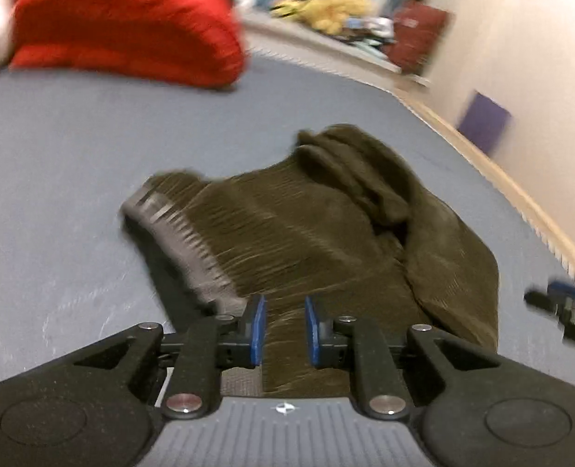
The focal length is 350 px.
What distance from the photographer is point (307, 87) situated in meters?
1.15

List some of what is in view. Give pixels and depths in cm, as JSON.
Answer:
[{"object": "grey bed", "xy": [42, 188], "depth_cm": 38.9}, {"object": "grey waistband", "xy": [186, 233], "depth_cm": 37.4}]

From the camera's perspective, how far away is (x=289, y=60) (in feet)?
4.35

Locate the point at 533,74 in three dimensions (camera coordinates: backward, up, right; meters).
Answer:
(-1.154, 0.713, 1.119)

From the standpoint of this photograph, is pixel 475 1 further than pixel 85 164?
Yes

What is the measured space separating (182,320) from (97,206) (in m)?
0.21

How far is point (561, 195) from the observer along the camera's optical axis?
42.26 inches

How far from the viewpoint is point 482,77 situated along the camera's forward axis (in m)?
1.43

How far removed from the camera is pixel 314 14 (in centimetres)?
137.3

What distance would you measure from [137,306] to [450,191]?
861 mm

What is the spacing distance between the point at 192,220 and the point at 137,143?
0.873 feet

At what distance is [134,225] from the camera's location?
1.240ft

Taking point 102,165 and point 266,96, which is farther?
point 266,96

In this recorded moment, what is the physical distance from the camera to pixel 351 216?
19.98 inches

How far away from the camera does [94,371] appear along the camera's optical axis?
0.07 meters

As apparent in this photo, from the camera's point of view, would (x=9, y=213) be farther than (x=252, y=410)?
Yes

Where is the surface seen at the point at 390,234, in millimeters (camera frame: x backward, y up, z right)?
(-508, -2, 156)

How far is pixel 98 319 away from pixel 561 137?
160.4cm
